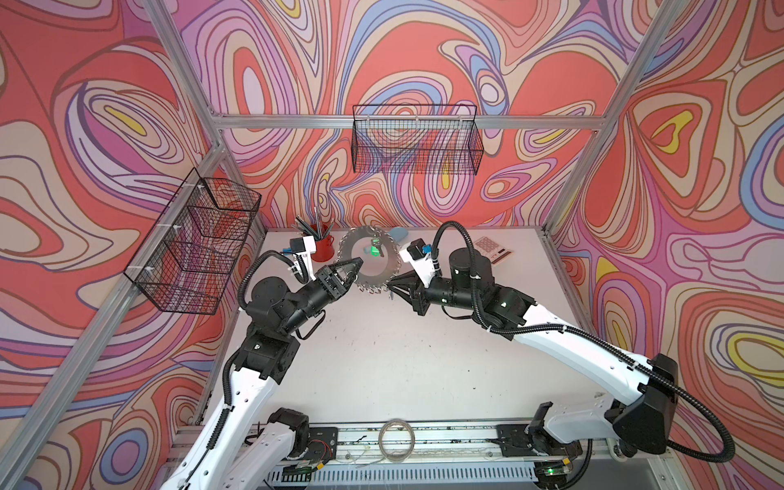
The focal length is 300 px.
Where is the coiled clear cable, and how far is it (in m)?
(390, 421), 0.761 m
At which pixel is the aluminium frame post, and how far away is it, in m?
(169, 26), 0.729 m
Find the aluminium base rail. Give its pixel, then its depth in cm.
(325, 457), 71.9 cm
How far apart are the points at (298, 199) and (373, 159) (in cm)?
34.3
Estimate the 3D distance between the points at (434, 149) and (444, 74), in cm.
23.6
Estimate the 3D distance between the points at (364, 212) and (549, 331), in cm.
88.1
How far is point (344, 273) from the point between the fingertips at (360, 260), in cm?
4.4
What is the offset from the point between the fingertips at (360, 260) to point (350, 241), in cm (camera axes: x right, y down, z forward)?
-2.2, -4.0, 1.2
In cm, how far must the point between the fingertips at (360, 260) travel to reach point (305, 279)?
12.7
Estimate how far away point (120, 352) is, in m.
0.621
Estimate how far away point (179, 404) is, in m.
0.775
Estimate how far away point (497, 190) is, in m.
1.168
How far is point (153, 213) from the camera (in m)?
0.688
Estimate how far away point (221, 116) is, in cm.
89.6
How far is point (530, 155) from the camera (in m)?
1.048
